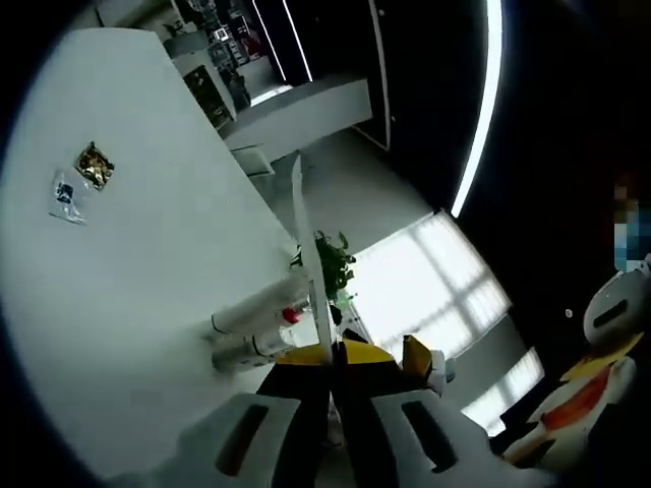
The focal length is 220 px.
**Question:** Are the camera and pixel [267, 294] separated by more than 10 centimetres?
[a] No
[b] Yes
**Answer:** [b]

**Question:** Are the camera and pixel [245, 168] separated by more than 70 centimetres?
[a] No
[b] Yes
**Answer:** [b]

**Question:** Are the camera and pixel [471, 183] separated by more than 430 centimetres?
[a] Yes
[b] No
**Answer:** [b]

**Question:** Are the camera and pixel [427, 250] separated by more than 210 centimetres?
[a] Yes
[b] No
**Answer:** [a]

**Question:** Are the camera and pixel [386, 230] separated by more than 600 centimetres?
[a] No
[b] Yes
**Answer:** [a]

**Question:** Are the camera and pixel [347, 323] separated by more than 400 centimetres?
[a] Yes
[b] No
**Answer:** [b]

